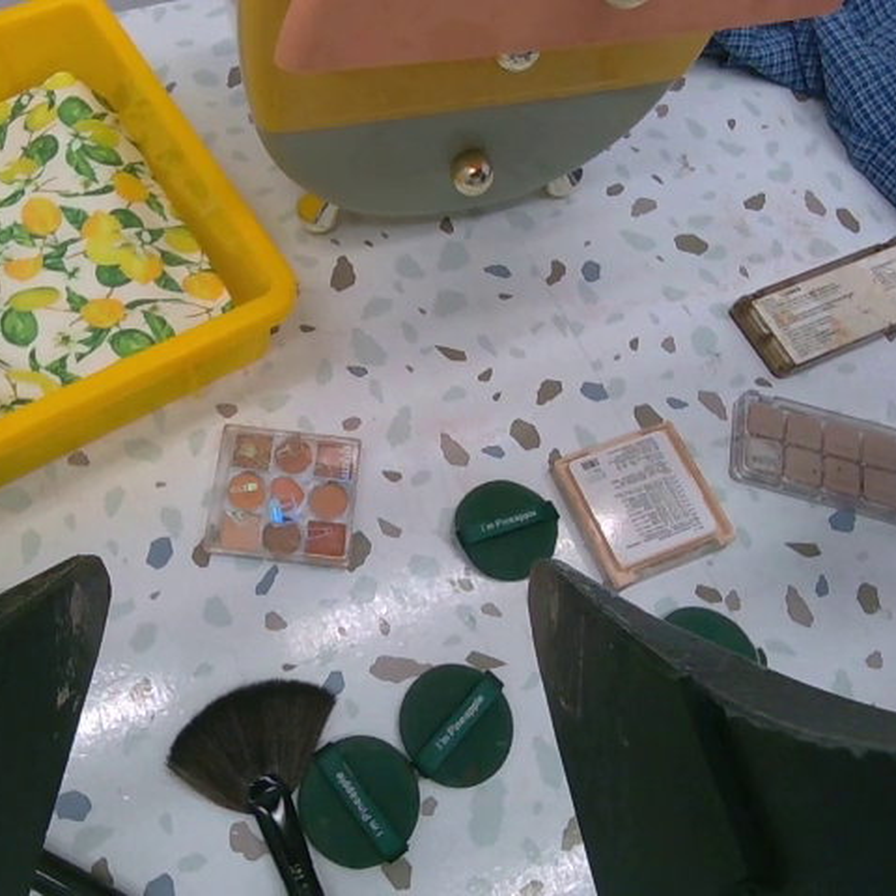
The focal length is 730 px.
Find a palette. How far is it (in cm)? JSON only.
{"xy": [284, 490], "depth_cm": 36.2}
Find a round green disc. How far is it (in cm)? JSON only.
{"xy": [443, 689], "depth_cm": 33.1}
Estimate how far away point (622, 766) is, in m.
0.099
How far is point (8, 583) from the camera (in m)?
0.342
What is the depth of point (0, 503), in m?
0.356
